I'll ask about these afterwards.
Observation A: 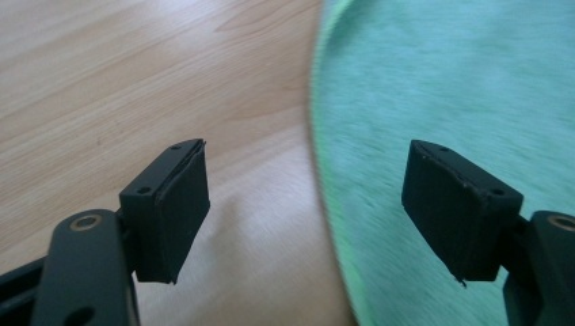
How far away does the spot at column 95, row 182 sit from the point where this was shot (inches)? 5.1 inches
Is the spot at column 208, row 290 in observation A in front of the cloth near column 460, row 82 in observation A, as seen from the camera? yes
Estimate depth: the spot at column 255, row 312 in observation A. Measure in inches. 4.4 inches
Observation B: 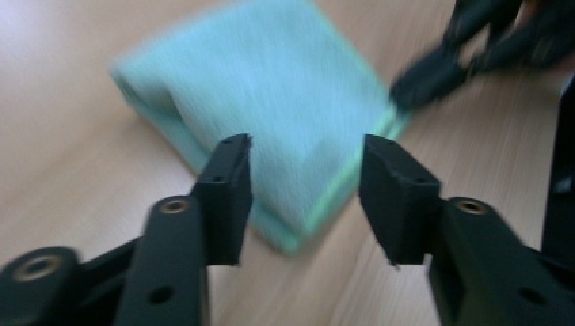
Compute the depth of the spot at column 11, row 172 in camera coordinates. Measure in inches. 5.2 inches
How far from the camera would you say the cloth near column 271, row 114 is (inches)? 6.0 inches
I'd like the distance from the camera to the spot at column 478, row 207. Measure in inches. 2.9 inches
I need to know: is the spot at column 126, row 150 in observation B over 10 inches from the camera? no
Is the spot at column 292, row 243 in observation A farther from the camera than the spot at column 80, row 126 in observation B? no
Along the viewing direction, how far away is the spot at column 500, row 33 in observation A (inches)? 6.5 inches
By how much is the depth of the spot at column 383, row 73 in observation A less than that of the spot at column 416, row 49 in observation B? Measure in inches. 2.8 inches
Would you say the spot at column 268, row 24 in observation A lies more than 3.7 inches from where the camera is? yes
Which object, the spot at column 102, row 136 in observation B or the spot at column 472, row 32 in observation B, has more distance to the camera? the spot at column 472, row 32 in observation B
